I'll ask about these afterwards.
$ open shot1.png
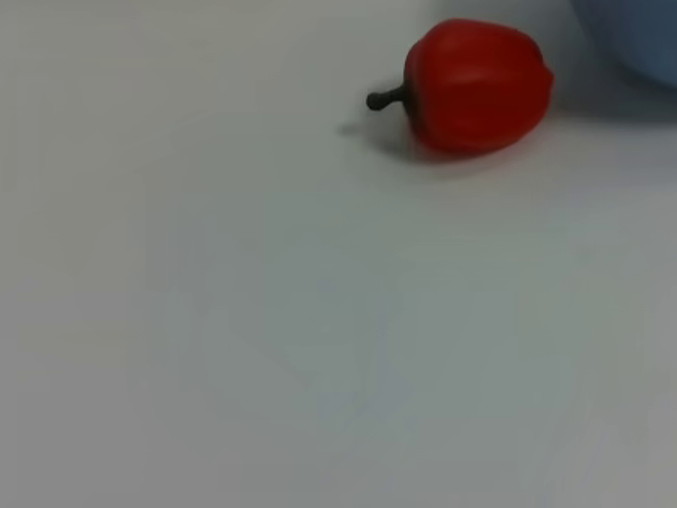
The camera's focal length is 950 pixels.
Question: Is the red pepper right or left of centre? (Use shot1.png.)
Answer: Right.

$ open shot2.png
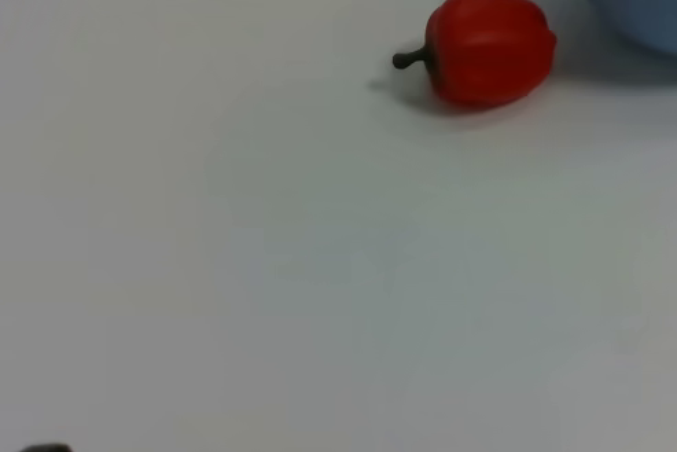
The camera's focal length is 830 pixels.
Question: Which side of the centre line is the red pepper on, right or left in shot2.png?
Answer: Right.

